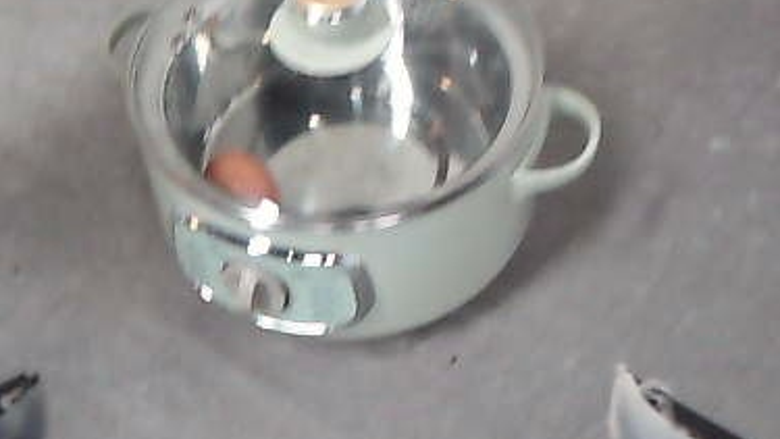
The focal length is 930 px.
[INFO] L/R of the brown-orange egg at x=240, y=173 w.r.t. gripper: left
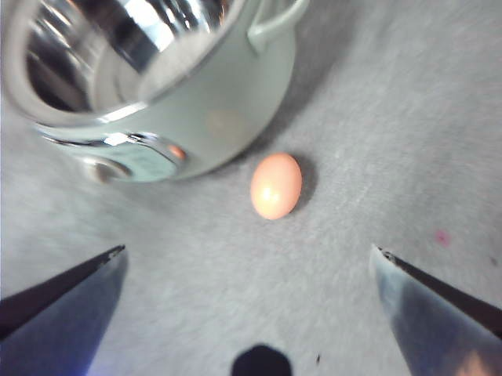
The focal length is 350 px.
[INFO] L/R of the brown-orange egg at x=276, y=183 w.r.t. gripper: right
